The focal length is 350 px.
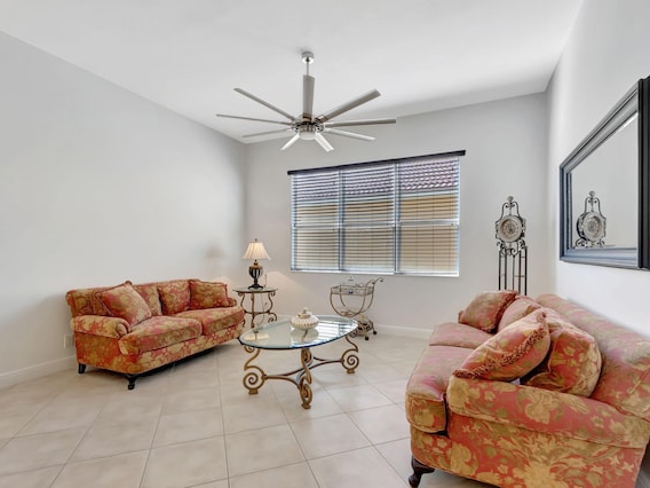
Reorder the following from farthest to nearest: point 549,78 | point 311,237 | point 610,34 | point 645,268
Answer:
point 311,237
point 549,78
point 610,34
point 645,268

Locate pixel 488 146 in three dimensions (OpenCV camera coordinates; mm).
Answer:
(1946, -1166, 4131)

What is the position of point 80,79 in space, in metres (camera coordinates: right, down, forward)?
(-2.43, -1.63, 3.41)

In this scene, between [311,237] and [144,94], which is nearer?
[144,94]

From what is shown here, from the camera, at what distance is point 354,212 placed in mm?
4964

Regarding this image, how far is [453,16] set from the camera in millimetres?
2611

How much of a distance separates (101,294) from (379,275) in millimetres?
3208

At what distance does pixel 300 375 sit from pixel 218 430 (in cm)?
89

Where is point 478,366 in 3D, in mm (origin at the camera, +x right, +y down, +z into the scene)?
(715, 567, 1608)

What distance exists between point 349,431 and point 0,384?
292 centimetres

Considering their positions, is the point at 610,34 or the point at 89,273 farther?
the point at 89,273

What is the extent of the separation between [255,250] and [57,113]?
8.44 ft

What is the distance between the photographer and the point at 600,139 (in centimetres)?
210

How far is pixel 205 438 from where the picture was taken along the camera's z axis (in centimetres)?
216

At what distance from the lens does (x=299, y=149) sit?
206 inches

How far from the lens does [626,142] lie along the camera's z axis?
1.79m

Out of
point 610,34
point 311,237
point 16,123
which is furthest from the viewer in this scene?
point 311,237

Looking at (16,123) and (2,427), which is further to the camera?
(16,123)

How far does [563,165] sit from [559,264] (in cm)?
95

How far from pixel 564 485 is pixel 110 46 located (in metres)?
4.27

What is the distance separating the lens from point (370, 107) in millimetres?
4250

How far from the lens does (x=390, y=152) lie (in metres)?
4.64

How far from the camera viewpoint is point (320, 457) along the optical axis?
1.97 m
